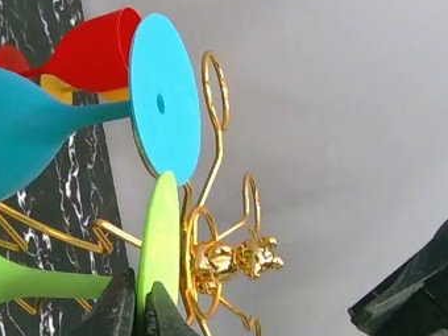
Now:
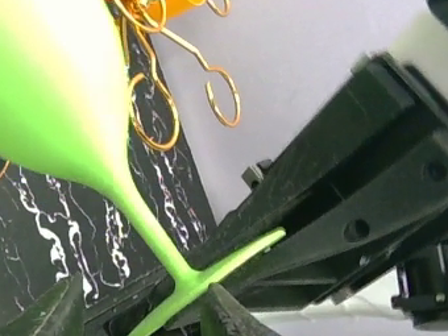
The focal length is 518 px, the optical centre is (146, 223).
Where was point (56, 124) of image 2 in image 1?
out of view
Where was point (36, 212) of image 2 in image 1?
out of view
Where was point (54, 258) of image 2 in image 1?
out of view
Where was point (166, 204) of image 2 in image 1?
hidden
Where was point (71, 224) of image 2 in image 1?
out of view
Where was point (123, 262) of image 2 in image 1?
out of view
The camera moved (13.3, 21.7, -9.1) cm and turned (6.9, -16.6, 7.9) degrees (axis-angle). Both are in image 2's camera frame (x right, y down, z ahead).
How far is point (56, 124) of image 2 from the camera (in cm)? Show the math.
Same point in image 1: out of view, so can't triangulate
Depth by eye ≈ 17.7 cm
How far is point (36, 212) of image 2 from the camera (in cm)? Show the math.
Same point in image 1: out of view, so can't triangulate
Depth by eye ≈ 62.8 cm
